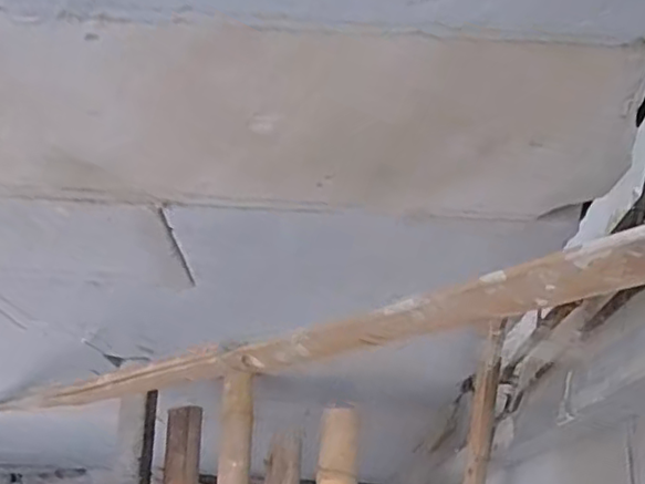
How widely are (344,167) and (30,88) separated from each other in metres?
0.200

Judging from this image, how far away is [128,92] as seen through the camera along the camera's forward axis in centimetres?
42.5

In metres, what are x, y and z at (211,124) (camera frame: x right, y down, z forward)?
(-0.067, -0.069, 0.450)

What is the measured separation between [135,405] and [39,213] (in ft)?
1.631

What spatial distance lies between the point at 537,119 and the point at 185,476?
2.584 ft

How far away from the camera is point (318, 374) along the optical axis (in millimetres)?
1253

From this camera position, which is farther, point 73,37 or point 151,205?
point 151,205

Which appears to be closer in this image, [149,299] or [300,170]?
[300,170]

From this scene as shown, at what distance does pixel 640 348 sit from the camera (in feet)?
1.292

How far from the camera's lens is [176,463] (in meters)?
1.017

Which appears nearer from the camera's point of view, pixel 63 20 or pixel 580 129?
pixel 63 20

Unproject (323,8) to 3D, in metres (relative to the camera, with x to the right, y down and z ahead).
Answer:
(0.001, -0.107, 0.353)

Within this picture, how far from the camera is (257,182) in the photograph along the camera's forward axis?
52.5cm

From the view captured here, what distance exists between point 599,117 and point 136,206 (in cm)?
34.4

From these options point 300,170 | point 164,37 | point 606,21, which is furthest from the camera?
point 300,170

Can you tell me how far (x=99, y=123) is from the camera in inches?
18.56

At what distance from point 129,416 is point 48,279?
1.160 feet

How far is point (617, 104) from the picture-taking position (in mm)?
408

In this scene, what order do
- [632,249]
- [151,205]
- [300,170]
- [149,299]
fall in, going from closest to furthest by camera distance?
[632,249] < [300,170] < [151,205] < [149,299]

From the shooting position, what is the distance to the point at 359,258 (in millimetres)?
639

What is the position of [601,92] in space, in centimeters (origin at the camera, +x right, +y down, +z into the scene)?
(15.1, -7.9, 39.7)

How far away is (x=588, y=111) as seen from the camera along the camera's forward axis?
415 millimetres

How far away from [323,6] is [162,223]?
0.295 m
